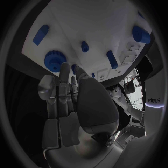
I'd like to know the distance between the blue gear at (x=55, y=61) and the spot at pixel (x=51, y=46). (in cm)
Approximately 2.8 cm
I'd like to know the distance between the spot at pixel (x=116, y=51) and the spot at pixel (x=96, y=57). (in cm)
Approximately 5.8 cm
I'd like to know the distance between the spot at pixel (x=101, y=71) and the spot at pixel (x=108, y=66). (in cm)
Approximately 3.8 cm
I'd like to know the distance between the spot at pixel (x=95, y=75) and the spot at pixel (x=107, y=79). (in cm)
Approximately 17.2 cm
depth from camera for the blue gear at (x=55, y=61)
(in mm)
Approximately 95 mm
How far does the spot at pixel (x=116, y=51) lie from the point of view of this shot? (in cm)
Approximately 9.7 cm
